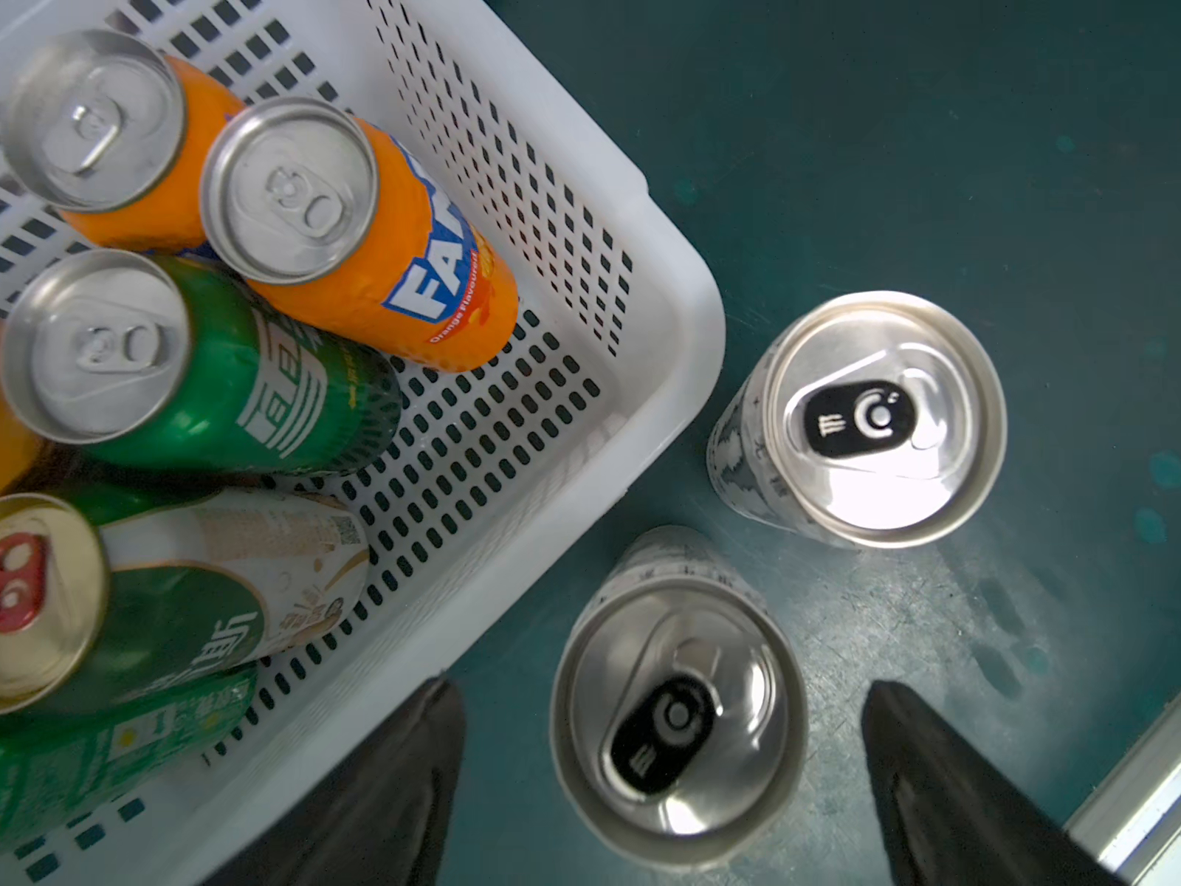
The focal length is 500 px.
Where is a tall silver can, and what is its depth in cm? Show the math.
Pixel: (679, 718)
Opposite edges: (574, 805), (770, 618)
Size in pixels = sqrt((770 - 574)**2 + (805 - 618)**2) = 271 px
Physical size ~ 5.3 cm
Depth = focal length * physical size / size in pixels = 500 * 5.3 / 271 = 9.8 cm
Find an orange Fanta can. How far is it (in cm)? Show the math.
Pixel: (329, 216)
Opposite edges: (293, 316), (424, 171)
Size in pixels = sqrt((424 - 293)**2 + (316 - 171)**2) = 195 px
Physical size ~ 5.9 cm
Depth = focal length * physical size / size in pixels = 500 * 5.9 / 195 = 15.1 cm
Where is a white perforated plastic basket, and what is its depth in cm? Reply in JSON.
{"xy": [526, 441], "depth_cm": 25.2}
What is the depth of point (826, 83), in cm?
27.7
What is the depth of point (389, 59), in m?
0.222
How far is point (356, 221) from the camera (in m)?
0.145
